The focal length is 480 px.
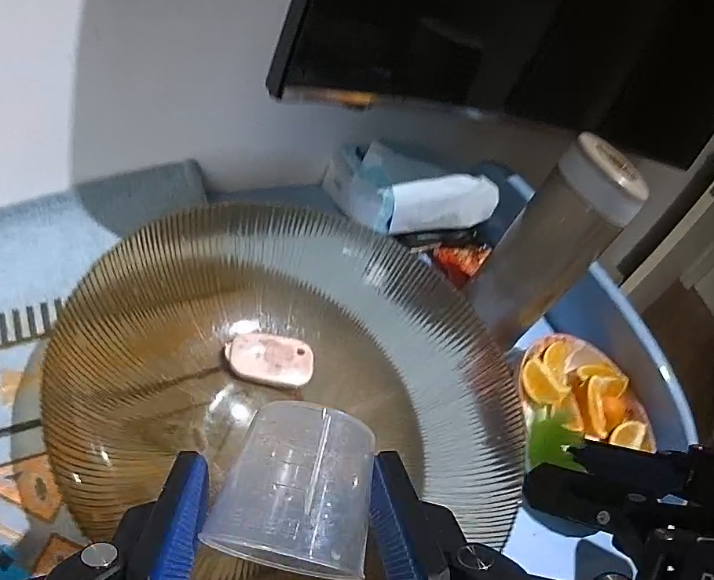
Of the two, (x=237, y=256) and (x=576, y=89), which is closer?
(x=237, y=256)

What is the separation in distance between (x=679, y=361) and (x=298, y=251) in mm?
2587

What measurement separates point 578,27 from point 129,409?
16.89 inches

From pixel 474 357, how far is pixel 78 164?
12.54 inches

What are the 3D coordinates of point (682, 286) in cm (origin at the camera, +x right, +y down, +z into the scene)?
(230.5, -9.0, 283.3)

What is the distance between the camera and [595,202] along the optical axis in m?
0.303

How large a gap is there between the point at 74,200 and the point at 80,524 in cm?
26.2

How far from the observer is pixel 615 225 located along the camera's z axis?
310 millimetres

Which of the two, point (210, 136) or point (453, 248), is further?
point (453, 248)

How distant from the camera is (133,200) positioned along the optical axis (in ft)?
1.148

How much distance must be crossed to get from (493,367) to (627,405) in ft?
0.703

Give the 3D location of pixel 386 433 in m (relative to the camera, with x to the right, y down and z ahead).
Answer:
(0.022, 0.099, 0.325)

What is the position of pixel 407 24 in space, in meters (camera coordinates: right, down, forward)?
(0.033, -0.151, 0.246)

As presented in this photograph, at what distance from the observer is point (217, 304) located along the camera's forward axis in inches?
12.79

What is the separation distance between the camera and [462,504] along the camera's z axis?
269 mm

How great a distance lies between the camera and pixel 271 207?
0.317 metres

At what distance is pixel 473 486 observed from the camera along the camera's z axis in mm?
276

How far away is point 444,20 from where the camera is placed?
0.838 feet

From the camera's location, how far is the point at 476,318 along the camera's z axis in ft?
1.058

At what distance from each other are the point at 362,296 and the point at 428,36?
19.4 centimetres

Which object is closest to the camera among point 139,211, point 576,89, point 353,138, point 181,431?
point 181,431

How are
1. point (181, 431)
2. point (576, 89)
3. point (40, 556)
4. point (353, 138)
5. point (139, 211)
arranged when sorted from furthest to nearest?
1. point (353, 138)
2. point (576, 89)
3. point (139, 211)
4. point (181, 431)
5. point (40, 556)

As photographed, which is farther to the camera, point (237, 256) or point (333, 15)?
point (237, 256)
